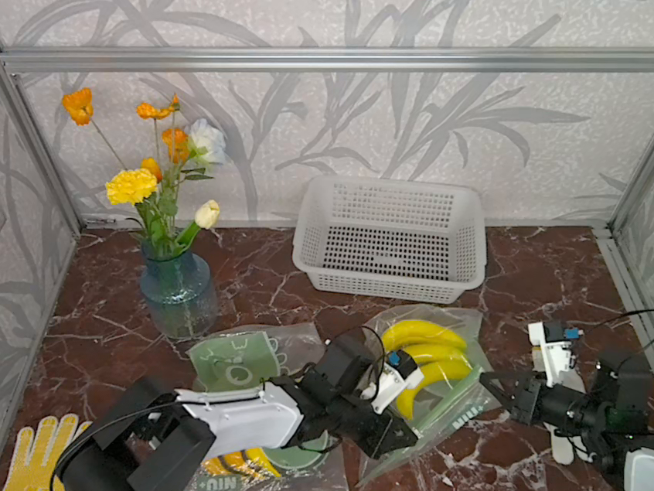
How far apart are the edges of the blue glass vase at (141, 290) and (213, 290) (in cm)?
12.2
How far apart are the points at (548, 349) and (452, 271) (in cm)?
37.2
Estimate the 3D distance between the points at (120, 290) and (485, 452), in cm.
74.0
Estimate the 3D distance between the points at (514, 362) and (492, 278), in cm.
20.0
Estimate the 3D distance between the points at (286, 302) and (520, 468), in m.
0.505
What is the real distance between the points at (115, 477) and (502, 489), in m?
0.619
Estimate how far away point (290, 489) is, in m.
0.872
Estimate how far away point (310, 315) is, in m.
1.085
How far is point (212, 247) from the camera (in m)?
1.203
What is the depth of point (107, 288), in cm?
112.8
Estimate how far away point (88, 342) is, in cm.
105.3
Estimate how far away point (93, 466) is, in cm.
49.5
